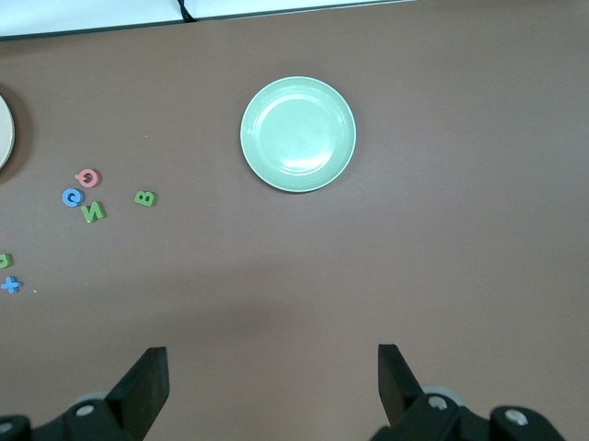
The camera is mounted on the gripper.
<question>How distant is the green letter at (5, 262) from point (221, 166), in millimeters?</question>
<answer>420</answer>
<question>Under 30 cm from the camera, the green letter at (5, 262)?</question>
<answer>no</answer>
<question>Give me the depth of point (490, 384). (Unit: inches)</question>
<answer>25.4</answer>
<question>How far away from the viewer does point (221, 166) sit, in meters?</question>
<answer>0.636</answer>
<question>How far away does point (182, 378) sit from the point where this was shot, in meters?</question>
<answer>0.639</answer>
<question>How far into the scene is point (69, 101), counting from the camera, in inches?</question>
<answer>24.9</answer>
